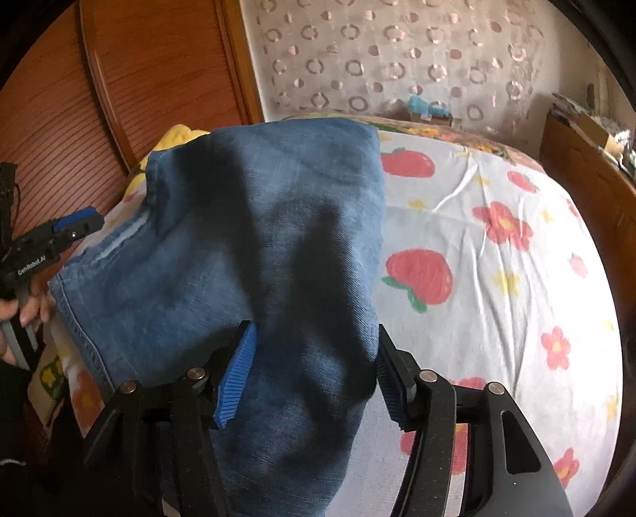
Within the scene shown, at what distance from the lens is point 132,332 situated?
0.119 m

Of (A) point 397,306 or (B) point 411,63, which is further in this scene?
(B) point 411,63

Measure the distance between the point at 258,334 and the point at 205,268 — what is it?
5.7cm

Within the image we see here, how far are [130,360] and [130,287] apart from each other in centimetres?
5.9

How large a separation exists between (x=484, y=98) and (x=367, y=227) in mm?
2007

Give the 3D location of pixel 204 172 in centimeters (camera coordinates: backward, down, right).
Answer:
(-18.5, -7.8, -9.2)

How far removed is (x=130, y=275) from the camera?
0.150 m

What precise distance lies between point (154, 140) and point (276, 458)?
0.995 meters

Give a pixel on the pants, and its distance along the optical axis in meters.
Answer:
(258, 239), 0.138 meters

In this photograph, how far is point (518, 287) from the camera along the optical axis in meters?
0.127

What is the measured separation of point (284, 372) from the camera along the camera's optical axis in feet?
0.332

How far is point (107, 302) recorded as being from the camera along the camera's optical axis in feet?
0.452

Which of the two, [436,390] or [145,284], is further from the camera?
[145,284]

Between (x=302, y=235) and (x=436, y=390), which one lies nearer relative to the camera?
(x=436, y=390)

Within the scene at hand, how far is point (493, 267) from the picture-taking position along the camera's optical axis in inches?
5.64

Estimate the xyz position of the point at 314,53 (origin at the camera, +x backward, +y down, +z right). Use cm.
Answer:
(-140.8, -166.1, 2.1)

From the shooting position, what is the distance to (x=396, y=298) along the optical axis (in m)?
0.142

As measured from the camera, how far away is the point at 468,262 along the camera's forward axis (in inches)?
5.97
